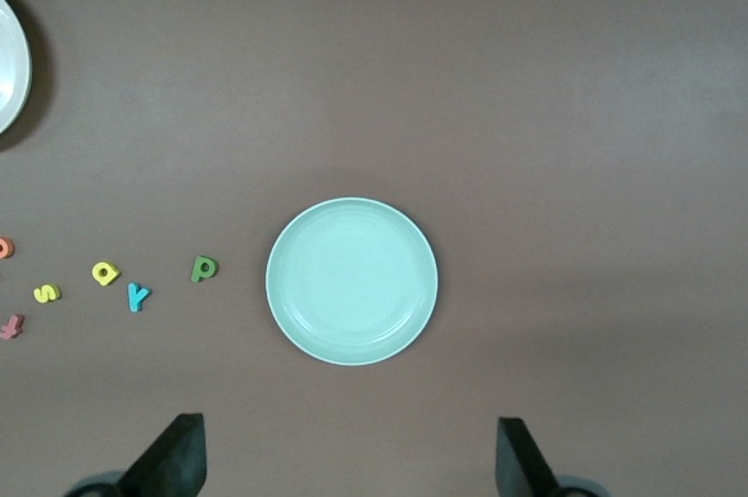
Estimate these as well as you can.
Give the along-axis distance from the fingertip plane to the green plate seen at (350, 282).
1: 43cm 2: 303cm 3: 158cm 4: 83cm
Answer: 1: 43cm
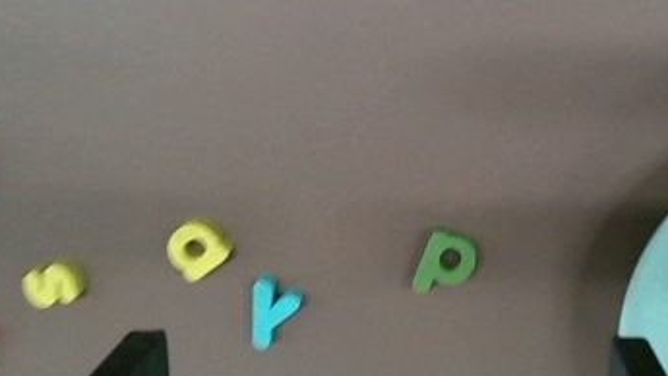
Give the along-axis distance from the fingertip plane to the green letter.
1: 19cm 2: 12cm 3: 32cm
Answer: 1: 19cm
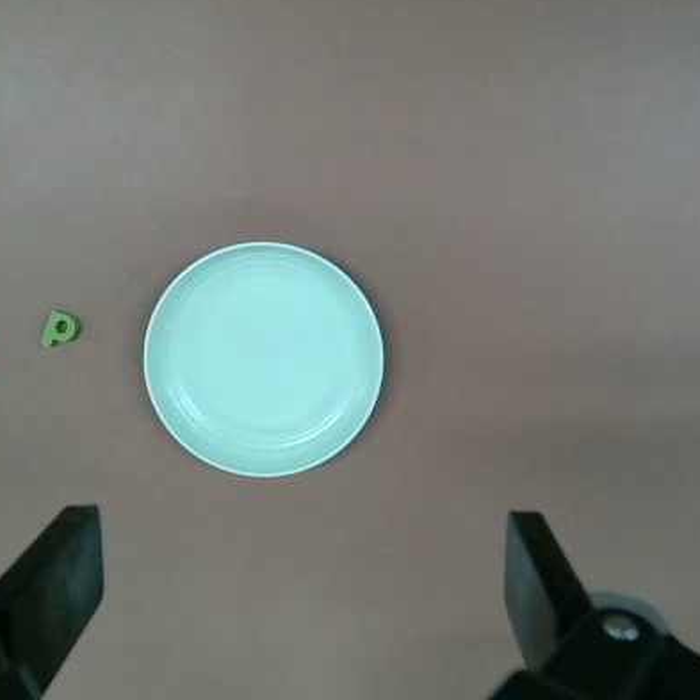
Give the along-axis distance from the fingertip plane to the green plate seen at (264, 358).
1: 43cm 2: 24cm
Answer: 1: 43cm
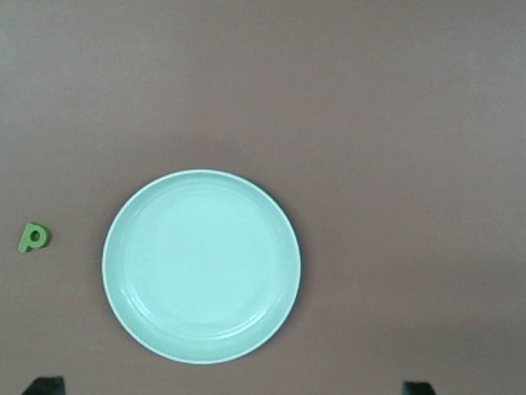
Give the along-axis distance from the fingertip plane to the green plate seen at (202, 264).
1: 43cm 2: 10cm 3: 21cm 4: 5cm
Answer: 1: 43cm
